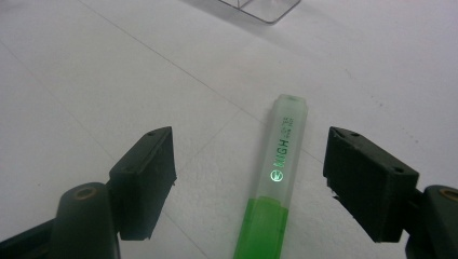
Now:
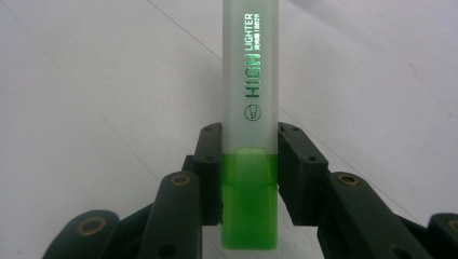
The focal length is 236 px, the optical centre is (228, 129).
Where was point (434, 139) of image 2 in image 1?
[373, 124]
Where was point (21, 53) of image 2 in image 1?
[11, 79]
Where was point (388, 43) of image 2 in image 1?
[326, 56]
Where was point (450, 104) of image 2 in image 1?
[381, 97]
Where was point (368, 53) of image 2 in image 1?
[312, 63]
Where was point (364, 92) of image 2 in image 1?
[311, 92]
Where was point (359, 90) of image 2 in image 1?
[306, 90]
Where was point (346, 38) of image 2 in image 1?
[292, 53]
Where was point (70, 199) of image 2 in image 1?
[44, 200]
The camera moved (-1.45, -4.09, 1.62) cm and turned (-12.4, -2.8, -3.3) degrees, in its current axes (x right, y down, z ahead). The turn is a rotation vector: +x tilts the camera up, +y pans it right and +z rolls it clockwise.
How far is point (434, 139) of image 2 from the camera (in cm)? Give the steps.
Same point in image 1: (373, 124)
Lens distortion: small
Corrected for the turn = (373, 124) rotated by (12.4, 2.8, 3.3) degrees = (395, 80)
Parallax in y = 80 − 139 = -59 px
Pixels from centre = 80 − 129 = -49 px
Depth = (focal length × move down − pixels from centre × move ahead) ÷ parallax = (236 × (-4.09) − (-49) × 1.62) ÷ (-59) = (-965.24 − (-79.38)) ÷ (-59) = -885.86 ÷ (-59) = 15.0 cm
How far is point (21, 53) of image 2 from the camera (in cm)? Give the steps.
Same point in image 1: (11, 79)
Lens distortion: small
Corrected for the turn = (11, 79) rotated by (12.4, 2.8, 3.3) degrees = (21, 13)
Parallax in y = 13 − 53 = -40 px
Pixels from centre = 13 − 129 = -116 px
Depth = (focal length × move down − pixels from centre × move ahead) ÷ parallax = (236 × (-4.09) − (-116) × 1.62) ÷ (-40) = (-965.24 − (-187.92)) ÷ (-40) = -777.32 ÷ (-40) = 19.4 cm
